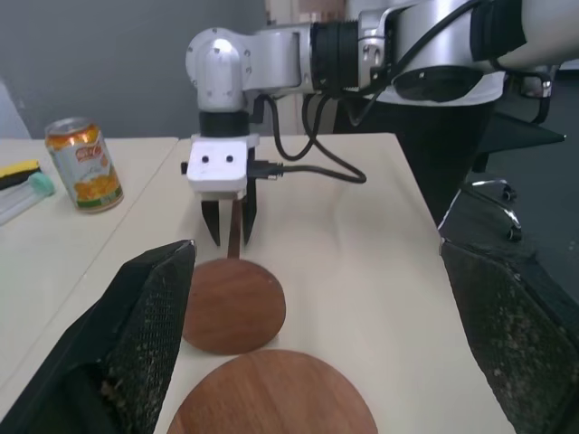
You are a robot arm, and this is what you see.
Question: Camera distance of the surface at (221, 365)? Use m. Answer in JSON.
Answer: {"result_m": 0.280}

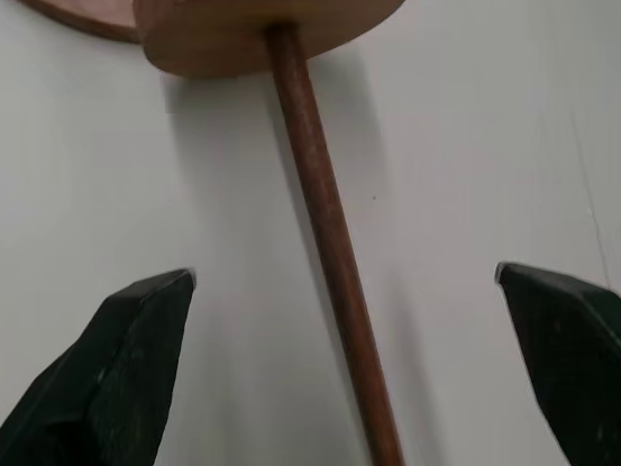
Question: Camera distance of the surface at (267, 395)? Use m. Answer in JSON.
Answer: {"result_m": 0.163}

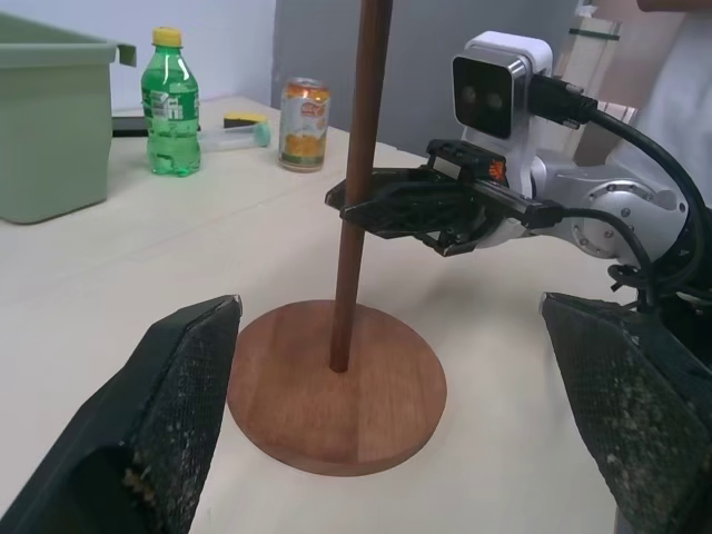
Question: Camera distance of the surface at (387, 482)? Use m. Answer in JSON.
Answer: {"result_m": 0.230}

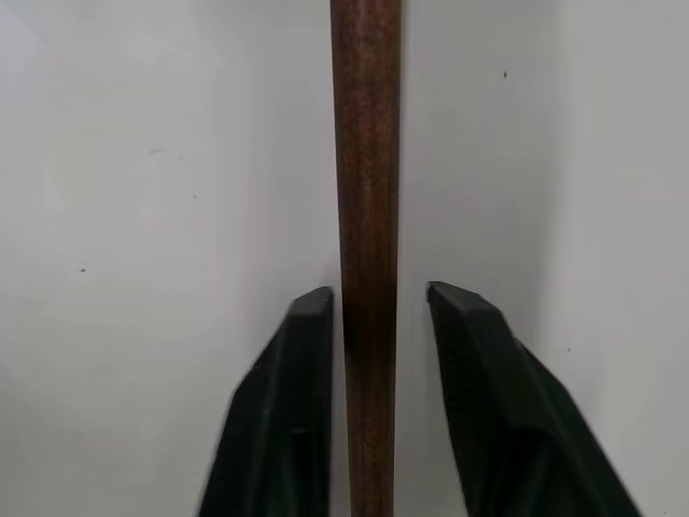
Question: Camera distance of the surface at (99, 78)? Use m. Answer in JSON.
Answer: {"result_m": 0.099}

